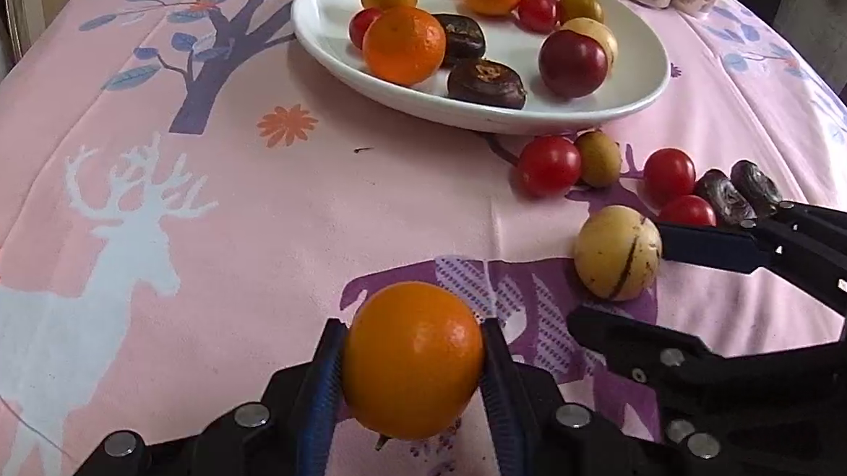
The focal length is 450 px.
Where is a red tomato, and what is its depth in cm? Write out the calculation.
Location: (551, 159)
Opposite edges: (548, 136), (548, 196)
Apparent size = 196 - 136 = 60 px
Real size ≈ 2.8 cm
Depth = focal length · real size / apparent size = 450 · 2.8 / 60 = 21.0 cm
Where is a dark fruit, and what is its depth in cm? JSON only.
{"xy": [475, 81], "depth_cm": 21.5}
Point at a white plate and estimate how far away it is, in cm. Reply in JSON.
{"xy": [327, 3], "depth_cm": 28.4}
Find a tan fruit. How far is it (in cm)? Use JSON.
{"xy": [619, 244], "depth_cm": 16.2}
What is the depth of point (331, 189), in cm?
20.5
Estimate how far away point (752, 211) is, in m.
0.192
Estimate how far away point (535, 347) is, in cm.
16.5
